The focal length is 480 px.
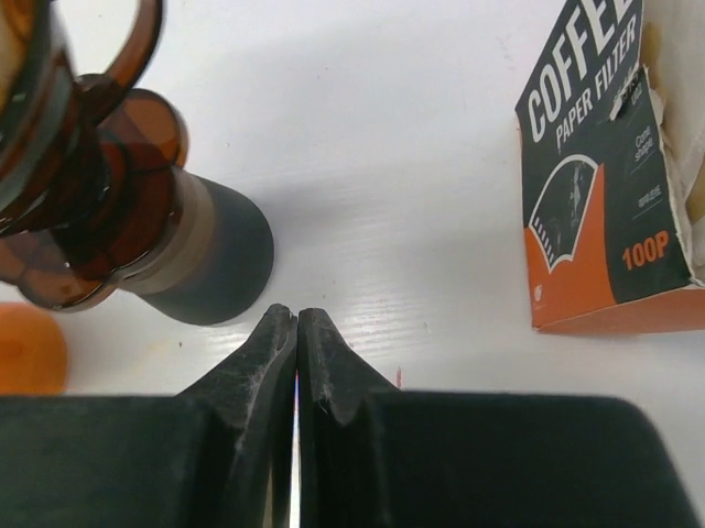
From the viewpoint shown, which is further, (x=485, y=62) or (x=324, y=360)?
(x=485, y=62)

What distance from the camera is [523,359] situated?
0.873ft

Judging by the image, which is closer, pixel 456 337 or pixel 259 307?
pixel 456 337

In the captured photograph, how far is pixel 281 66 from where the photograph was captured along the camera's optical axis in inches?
12.98

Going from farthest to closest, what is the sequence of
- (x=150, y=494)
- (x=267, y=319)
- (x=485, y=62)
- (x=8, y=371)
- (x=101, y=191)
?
(x=485, y=62)
(x=8, y=371)
(x=101, y=191)
(x=267, y=319)
(x=150, y=494)

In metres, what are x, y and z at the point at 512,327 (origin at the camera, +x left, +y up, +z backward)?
(-0.087, -0.035, -0.271)

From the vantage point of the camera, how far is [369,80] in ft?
1.040

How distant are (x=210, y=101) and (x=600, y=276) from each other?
0.272m

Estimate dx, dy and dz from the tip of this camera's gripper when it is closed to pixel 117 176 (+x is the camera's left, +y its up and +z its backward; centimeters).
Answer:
(7.0, 5.0, -1.9)

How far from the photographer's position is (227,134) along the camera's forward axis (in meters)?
0.324

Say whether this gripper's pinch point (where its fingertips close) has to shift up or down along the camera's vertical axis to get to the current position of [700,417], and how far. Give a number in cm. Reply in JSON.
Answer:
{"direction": "down", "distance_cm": 5.8}

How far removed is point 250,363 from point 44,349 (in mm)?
266

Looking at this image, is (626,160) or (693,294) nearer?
(693,294)

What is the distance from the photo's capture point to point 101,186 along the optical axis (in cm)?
16.1

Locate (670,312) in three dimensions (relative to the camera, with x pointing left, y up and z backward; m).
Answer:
(-0.107, -0.017, -0.172)

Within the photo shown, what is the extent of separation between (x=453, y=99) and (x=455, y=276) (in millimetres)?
114

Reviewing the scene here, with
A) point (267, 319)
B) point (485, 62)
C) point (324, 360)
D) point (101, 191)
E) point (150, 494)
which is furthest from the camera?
point (485, 62)

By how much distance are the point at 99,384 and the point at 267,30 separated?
0.898ft

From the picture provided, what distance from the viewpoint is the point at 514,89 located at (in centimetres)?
30.0

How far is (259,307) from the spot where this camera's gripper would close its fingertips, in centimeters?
15.1

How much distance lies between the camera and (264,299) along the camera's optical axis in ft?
0.965

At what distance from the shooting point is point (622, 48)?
0.168m

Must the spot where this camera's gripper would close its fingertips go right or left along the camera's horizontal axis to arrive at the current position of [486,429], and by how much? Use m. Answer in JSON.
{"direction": "right", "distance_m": 0.026}

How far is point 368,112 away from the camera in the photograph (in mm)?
312

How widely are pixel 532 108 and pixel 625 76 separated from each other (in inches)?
4.08

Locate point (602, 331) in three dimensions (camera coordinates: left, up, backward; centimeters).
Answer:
(-12.1, -3.3, -24.4)

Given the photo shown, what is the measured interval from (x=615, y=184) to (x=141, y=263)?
0.173m
